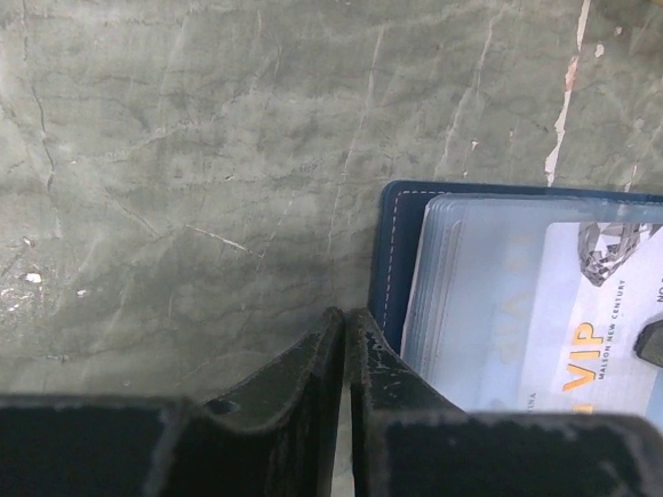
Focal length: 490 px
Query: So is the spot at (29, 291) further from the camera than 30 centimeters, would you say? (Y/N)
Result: N.
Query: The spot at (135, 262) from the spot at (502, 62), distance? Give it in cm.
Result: 11.8 centimeters.
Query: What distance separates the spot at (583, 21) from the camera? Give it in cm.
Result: 14.7 centimeters.
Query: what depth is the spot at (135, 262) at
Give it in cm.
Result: 13.1 centimeters.
